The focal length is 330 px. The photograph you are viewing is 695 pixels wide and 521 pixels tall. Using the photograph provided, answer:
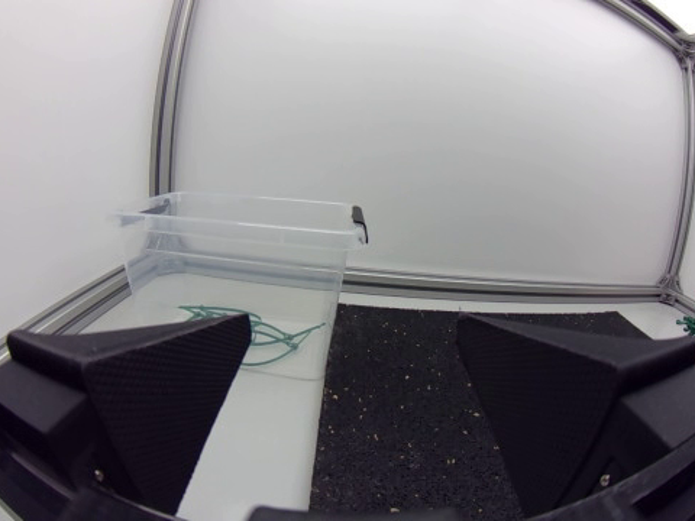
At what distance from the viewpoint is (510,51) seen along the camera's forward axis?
50.5 cm

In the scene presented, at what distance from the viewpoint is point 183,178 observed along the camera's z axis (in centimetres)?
59.9

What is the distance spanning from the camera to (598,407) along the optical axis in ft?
0.134

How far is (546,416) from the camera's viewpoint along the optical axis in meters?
0.056

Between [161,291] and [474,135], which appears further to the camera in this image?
[474,135]

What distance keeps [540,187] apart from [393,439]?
580 mm

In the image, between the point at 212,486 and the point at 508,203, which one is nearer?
the point at 212,486

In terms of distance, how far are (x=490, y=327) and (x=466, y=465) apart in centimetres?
22.0

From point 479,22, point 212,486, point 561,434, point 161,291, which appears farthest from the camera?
point 479,22

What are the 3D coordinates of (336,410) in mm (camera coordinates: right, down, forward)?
(-11, 144, 292)

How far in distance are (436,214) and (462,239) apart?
0.247 ft

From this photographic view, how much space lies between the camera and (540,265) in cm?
64.0

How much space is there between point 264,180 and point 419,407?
48.2 cm

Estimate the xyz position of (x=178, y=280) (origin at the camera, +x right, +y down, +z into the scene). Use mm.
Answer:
(-180, 23, 319)

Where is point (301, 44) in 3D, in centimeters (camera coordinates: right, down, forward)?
(-8.8, -40.6, 51.8)

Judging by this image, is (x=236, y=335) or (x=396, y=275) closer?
(x=236, y=335)

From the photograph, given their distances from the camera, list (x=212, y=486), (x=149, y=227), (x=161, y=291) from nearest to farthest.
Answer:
(x=212, y=486)
(x=149, y=227)
(x=161, y=291)

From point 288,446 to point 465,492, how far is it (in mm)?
154

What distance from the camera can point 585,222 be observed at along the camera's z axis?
0.608 metres

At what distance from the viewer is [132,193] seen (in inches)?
20.02

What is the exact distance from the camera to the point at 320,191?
0.605m

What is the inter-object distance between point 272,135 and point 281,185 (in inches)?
3.89

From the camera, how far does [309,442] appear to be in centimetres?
26.2
